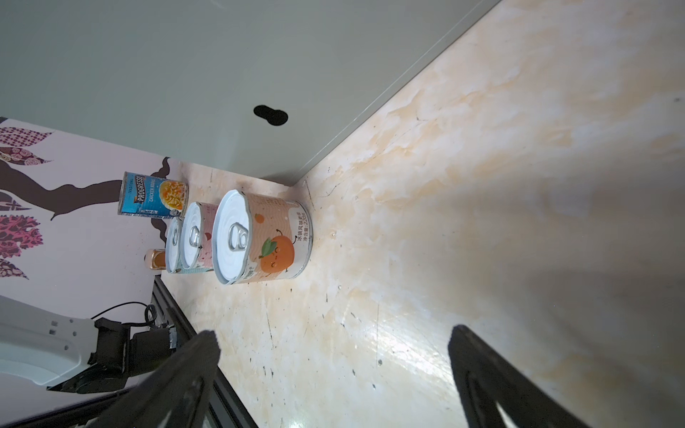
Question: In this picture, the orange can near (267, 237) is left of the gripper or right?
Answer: left

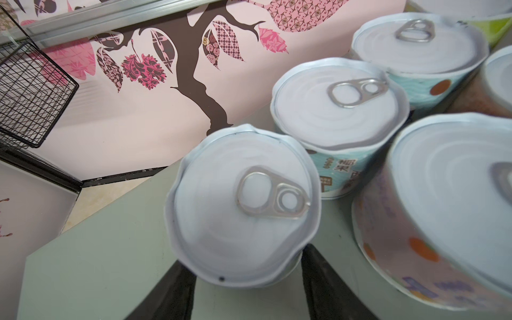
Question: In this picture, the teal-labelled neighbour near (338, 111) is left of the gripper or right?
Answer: right

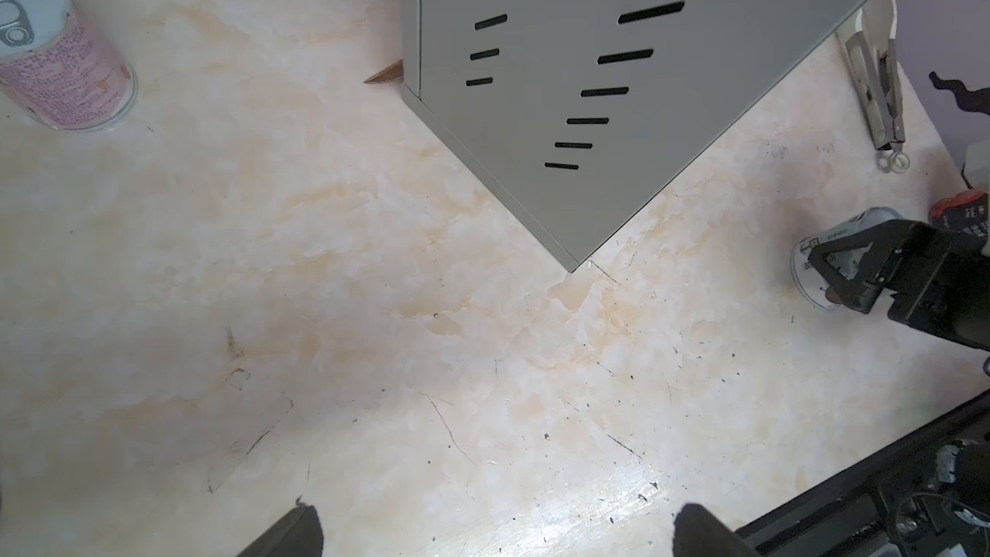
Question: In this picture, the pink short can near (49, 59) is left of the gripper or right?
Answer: left

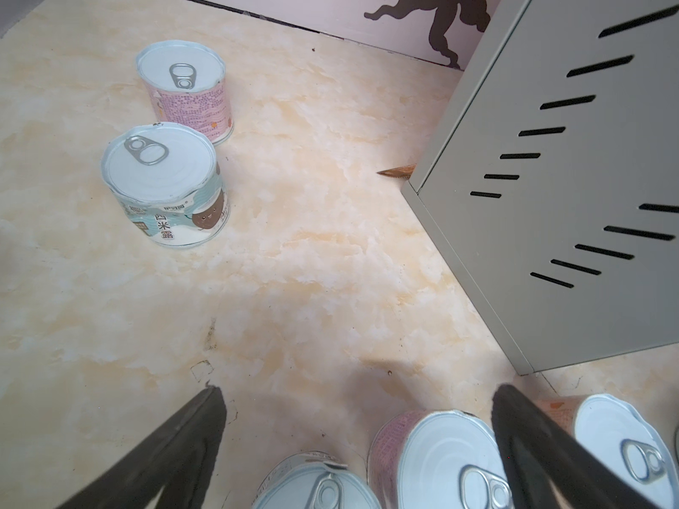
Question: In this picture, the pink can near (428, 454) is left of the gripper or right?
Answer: right

